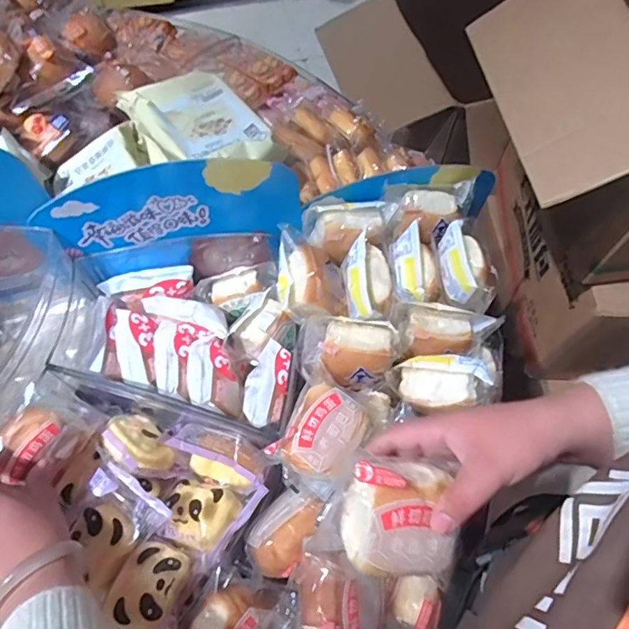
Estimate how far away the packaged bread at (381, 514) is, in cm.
37.2
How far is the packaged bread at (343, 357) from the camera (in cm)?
56.3
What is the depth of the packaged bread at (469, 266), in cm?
61.1
